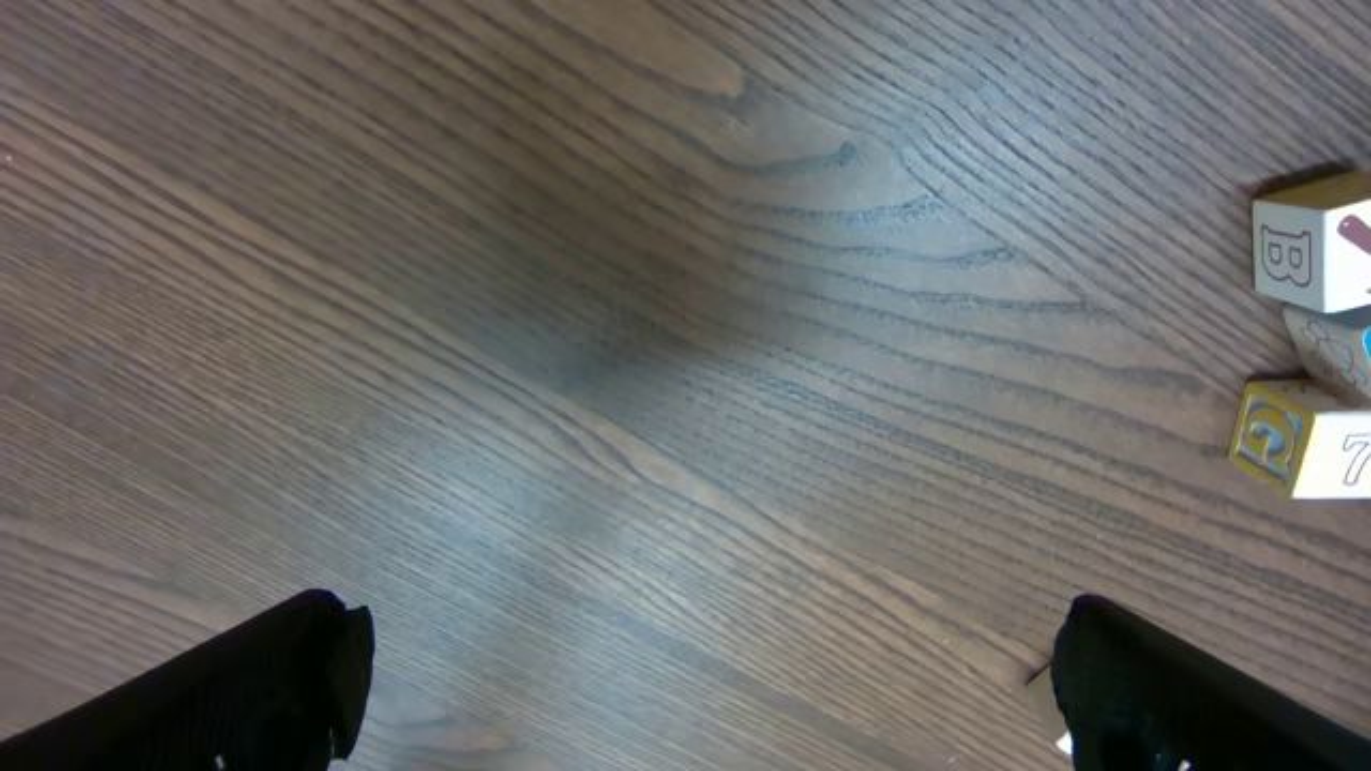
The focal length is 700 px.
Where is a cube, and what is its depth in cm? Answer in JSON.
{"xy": [1312, 221], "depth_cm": 19.3}
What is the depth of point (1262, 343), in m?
0.231
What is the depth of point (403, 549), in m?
0.276
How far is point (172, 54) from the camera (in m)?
0.213
